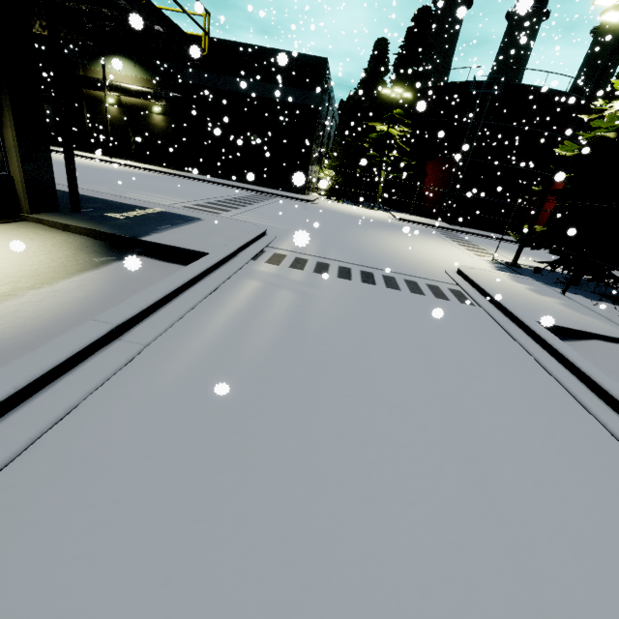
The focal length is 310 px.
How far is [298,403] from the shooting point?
375 centimetres

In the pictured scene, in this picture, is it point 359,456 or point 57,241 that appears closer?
point 359,456

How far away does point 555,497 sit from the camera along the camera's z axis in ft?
10.3

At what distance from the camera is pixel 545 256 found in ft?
71.4

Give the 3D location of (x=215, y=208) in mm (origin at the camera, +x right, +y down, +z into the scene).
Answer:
(-4808, -5154, 15781)

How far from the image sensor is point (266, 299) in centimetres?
642

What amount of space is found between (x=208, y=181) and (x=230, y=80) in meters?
9.17

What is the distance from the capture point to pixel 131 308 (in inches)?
178

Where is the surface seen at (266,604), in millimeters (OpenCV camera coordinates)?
(-277, 1898, 1995)

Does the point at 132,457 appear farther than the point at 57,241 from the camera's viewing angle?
No

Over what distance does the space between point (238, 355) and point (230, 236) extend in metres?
6.25

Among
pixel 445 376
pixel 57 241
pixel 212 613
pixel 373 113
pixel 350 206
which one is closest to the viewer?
pixel 212 613

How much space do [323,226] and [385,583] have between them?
15.6m

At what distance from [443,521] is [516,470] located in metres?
1.29

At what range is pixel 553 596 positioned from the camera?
7.67ft

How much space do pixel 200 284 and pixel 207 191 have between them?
17519mm

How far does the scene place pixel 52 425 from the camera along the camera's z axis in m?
2.86

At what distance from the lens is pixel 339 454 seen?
3.17 m

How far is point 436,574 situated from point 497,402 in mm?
2874

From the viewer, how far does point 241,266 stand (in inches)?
312

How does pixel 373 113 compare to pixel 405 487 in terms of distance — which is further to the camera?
pixel 373 113

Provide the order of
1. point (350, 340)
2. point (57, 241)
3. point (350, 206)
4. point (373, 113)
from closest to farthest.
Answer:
1. point (350, 340)
2. point (57, 241)
3. point (350, 206)
4. point (373, 113)

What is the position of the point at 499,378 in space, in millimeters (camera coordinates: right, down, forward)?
(3171, 1154, 5164)
